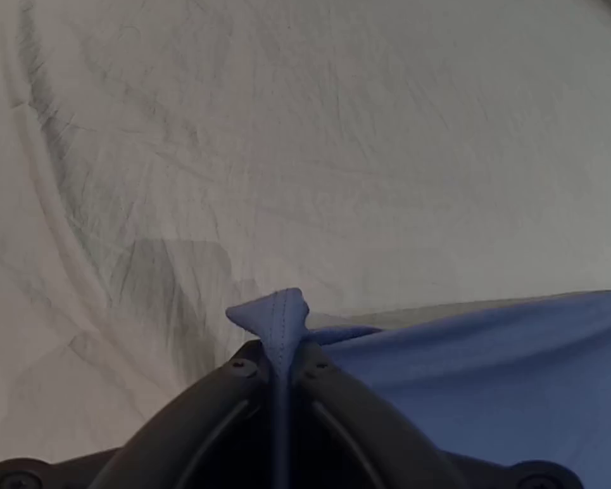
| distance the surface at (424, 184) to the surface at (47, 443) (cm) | 23.9 |
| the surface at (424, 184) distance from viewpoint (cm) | 20.9 |
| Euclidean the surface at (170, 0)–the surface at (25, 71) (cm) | 13.5 |
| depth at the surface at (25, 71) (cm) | 18.4 |
